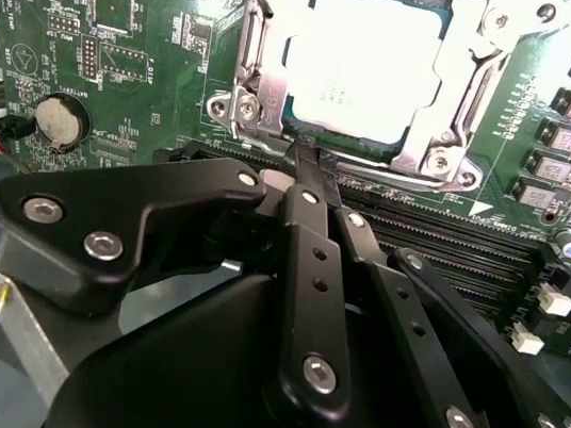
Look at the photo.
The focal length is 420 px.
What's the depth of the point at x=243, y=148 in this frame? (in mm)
161 millimetres
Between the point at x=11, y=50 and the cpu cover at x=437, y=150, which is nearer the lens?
the cpu cover at x=437, y=150
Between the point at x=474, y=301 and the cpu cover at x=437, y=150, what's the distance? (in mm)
67 millimetres
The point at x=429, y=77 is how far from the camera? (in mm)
131 millimetres
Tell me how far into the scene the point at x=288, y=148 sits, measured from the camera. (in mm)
155 millimetres
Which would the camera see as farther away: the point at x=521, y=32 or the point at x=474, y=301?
the point at x=474, y=301
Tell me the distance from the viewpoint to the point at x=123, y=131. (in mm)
172 millimetres
